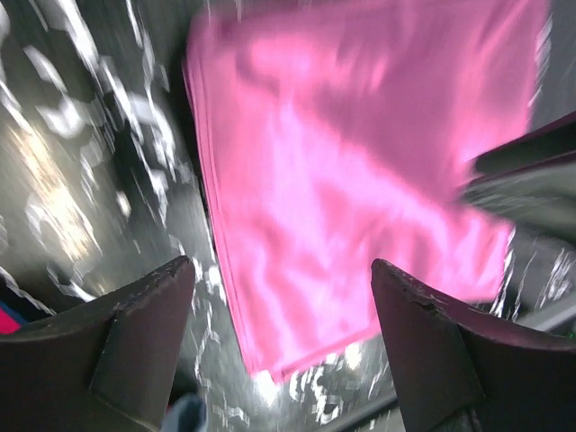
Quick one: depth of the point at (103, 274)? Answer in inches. 7.7 inches
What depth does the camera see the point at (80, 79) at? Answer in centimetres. 15.8 centimetres
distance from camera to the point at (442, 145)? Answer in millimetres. 256 millimetres
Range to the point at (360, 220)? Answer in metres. 0.254 metres
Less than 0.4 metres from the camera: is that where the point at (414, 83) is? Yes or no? yes
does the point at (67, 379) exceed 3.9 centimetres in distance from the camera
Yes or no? yes
